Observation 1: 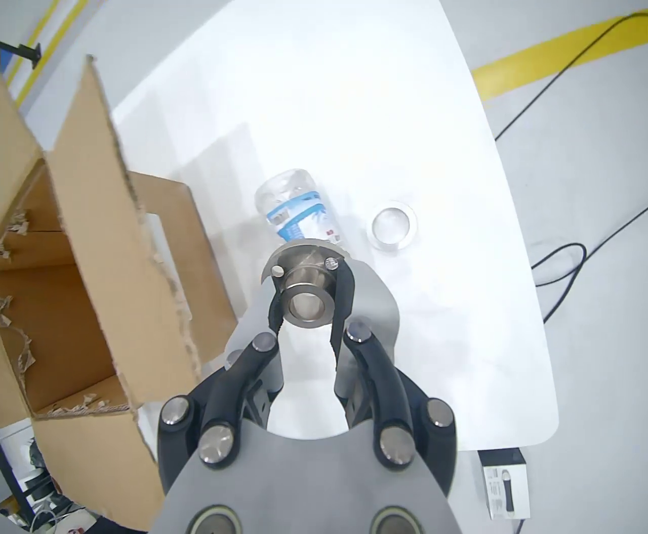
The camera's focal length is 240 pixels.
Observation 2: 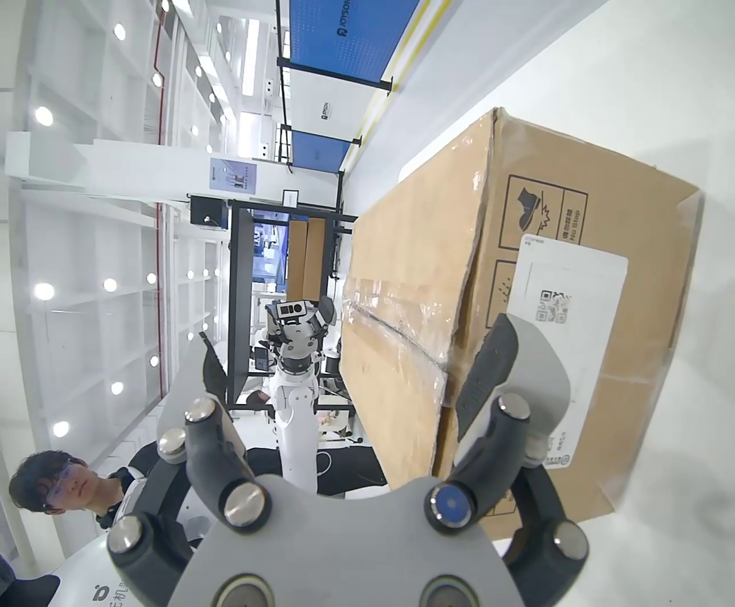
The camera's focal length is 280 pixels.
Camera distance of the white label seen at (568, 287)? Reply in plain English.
The camera's distance to the white label seen at (568, 287) comes out to 5.6 in.
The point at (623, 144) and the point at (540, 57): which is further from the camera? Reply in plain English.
Seen from the camera, of the point at (623, 144) and the point at (540, 57) the further one is the point at (540, 57).
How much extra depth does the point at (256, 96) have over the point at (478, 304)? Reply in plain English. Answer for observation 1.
Along the optical axis, the point at (256, 96) is offset behind the point at (478, 304) by 1.8 in.
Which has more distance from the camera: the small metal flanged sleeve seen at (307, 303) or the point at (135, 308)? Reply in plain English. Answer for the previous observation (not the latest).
As for the point at (135, 308) and the small metal flanged sleeve seen at (307, 303), the farther away is the point at (135, 308).
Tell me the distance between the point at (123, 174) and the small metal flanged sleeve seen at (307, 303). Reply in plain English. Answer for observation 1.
The distance separating the point at (123, 174) and the small metal flanged sleeve seen at (307, 303) is roughly 5.9 in.
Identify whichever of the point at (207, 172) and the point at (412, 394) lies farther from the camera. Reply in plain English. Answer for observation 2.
Comparing how far the point at (207, 172) and the point at (412, 394) are from the camera, the farther is the point at (207, 172).
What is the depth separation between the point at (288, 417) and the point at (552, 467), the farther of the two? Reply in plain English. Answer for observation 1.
The point at (552, 467) sits deeper in the scene than the point at (288, 417), by 14.1 in.
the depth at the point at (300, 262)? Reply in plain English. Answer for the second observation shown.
Relative to the camera, the point at (300, 262) sits at a depth of 39.4 in.
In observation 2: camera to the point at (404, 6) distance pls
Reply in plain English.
From where the picture was taken, the point at (404, 6) is about 71.5 in away.
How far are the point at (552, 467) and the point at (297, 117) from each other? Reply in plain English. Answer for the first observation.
The distance separating the point at (552, 467) and the point at (297, 117) is roughly 46.8 in.
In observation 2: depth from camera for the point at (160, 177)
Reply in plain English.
The point at (160, 177) appears at a camera distance of 150.9 in.
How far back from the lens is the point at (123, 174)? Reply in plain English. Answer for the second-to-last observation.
The point at (123, 174) sits 6.2 in from the camera.
